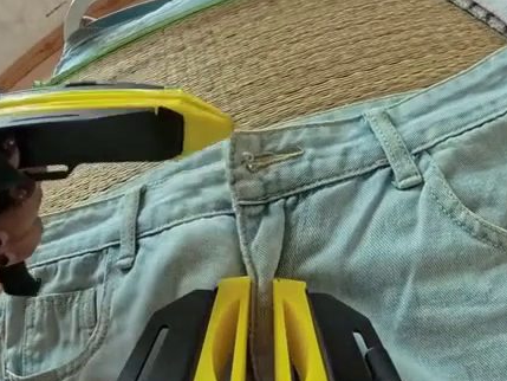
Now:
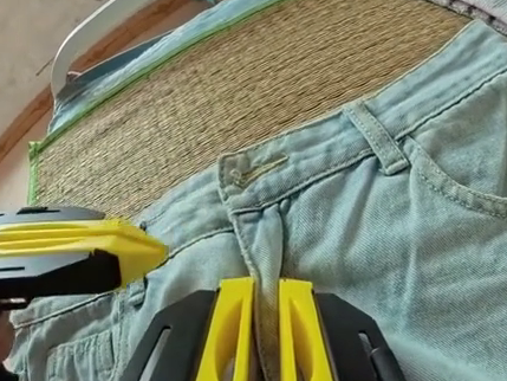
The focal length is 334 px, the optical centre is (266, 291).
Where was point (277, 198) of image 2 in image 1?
[285, 193]
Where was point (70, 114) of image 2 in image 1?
[79, 58]
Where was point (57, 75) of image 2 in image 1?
[71, 17]
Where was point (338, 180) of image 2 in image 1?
[350, 187]
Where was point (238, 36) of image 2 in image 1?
[257, 4]
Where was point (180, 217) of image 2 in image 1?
[182, 189]
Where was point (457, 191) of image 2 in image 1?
[466, 216]
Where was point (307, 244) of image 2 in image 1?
[311, 249]
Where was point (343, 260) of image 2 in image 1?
[343, 270]
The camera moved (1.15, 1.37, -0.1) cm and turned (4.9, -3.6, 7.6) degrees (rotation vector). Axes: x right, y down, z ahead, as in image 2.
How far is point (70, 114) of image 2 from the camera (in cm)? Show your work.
Match in image 1: (79, 58)
Lens distortion: too large to triangulate
Depth by eye ~ 43.9 cm
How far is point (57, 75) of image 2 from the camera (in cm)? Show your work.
Match in image 1: (71, 17)
Lens distortion: too large to triangulate
Depth by eye ~ 43.0 cm
